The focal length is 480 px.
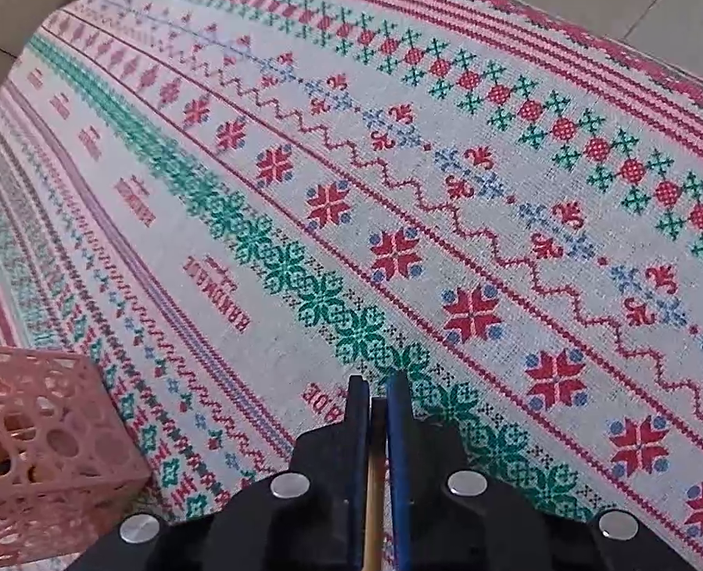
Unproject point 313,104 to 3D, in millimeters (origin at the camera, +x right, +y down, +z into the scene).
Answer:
(-14, -64, 161)

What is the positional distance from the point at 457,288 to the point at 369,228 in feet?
0.108

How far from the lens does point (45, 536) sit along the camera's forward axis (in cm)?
14.7

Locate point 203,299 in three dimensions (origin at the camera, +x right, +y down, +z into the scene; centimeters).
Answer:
(-5.4, 0.5, 17.1)

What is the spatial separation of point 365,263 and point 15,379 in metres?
0.143

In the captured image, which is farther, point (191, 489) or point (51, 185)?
point (51, 185)

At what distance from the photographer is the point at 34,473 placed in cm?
12.9

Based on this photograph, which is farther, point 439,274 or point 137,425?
point 137,425

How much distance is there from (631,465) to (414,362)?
0.214 feet

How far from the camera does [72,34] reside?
285mm

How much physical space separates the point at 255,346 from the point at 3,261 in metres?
0.242

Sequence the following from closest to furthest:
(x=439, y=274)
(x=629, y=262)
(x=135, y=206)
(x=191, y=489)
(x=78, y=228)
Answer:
(x=629, y=262) < (x=439, y=274) < (x=191, y=489) < (x=135, y=206) < (x=78, y=228)

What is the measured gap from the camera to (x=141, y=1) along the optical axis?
0.249 metres

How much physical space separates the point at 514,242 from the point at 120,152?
0.193 meters

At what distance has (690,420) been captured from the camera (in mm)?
94

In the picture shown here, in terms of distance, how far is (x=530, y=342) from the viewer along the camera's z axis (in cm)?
11.7

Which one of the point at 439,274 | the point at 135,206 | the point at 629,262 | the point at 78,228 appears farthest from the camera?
the point at 78,228

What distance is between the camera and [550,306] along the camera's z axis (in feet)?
0.379

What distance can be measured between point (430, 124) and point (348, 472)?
0.336 feet

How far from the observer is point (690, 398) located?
95mm

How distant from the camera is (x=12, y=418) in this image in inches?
5.47

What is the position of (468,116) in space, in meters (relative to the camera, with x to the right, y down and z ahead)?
(0.034, -0.050, 0.134)
